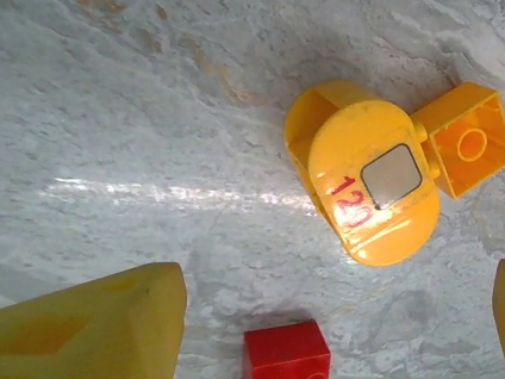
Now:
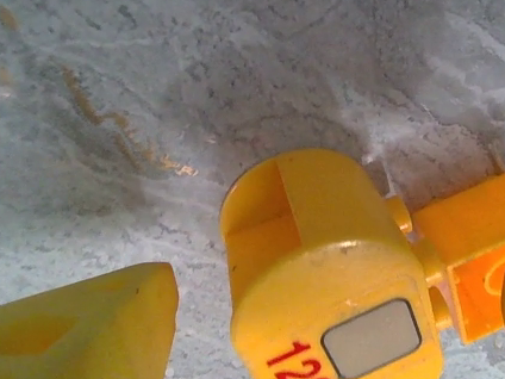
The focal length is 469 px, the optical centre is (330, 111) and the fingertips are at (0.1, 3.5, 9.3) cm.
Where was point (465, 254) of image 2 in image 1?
[440, 125]
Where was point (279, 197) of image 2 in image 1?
[320, 104]
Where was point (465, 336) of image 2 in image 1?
[453, 192]
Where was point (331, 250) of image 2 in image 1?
[358, 107]
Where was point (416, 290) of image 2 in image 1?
[412, 138]
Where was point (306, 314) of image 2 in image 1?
[349, 155]
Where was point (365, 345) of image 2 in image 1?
[387, 180]
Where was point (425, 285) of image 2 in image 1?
[418, 139]
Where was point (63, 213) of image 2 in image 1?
[190, 136]
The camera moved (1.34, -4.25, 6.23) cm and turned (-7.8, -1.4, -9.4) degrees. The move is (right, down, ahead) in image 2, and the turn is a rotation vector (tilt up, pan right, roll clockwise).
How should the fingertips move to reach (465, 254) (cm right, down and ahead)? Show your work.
Same point in image 1: (440, 125)
Lens distortion: small
Corrected for the turn = (440, 125) rotated by (7.8, 1.4, 9.4) degrees = (454, 80)
Parallax in y = 80 - 254 = -174 px
Pixels from centre = 80 - 111 = -31 px
Depth = (focal length × move down - pixels from centre × move ahead) / parallax = (469 × (-4.25) - (-31) × 6.23) / (-174) = (-1993.25 - (-193.13)) / (-174) = -1800.12 / (-174) = 10.3 cm
Right of the camera = (x - centre x) × depth / focal length = (465 - 330) × 10.3 / 469 = 3.0 cm
Down from the camera = (y - centre y) × depth / focal length = (254 - 111) × 10.3 / 469 = 3.1 cm
From the fingertips = (right, down, depth) - fingertips = (3.0, 3.1, 10.3) - (0.1, 3.5, 9.3) = (2.9, -0.4, 1.0) cm
Would closing now pinch that exact spot? maybe
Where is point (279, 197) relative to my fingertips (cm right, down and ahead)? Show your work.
Same point in image 1: (320, 104)
Lens distortion: small
Corrected for the turn = (320, 104) rotated by (7.8, 1.4, 9.4) degrees = (338, 39)
Parallax in y = 39 - 197 = -158 px
Pixels from centre = 39 - 111 = -72 px
Depth = (focal length × move down - pixels from centre × move ahead) / parallax = (469 × (-4.25) - (-72) × 6.23) / (-158) = (-1993.25 - (-448.56)) / (-158) = -1544.69 / (-158) = 9.8 cm
Right of the camera = (x - centre x) × depth / focal length = (279 - 330) × 9.8 / 469 = -1.1 cm
Down from the camera = (y - centre y) × depth / focal length = (197 - 111) × 9.8 / 469 = 1.8 cm
From the fingertips = (right, down, depth) - fingertips = (-1.1, 1.8, 9.8) - (0.1, 3.5, 9.3) = (-1.2, -1.7, 0.5) cm
Would closing now pinch that exact spot? maybe
